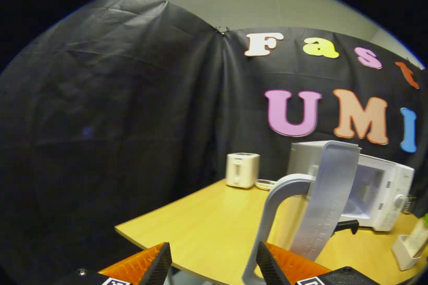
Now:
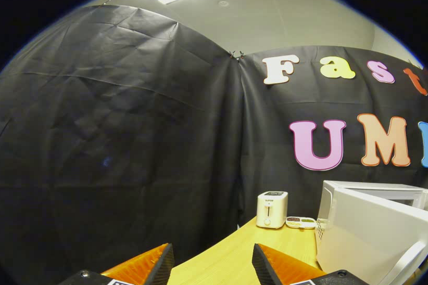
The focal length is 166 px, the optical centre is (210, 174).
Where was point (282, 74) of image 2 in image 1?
[264, 48]
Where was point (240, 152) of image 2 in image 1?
[215, 116]
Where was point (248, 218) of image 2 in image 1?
[220, 178]
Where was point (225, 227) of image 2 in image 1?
[196, 184]
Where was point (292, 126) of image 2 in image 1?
[267, 94]
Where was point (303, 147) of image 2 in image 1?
[277, 114]
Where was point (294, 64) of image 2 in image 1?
[278, 40]
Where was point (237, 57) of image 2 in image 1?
[223, 32]
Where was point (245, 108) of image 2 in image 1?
[223, 76]
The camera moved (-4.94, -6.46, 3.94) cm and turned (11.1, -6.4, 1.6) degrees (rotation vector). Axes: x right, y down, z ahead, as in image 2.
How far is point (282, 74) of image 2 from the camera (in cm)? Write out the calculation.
Match in image 1: (264, 48)
Lens distortion: too large to triangulate
Depth ≈ 82.5 cm
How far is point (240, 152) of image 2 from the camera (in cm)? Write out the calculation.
Match in image 1: (215, 116)
Lens distortion: too large to triangulate
Depth ≈ 101.8 cm
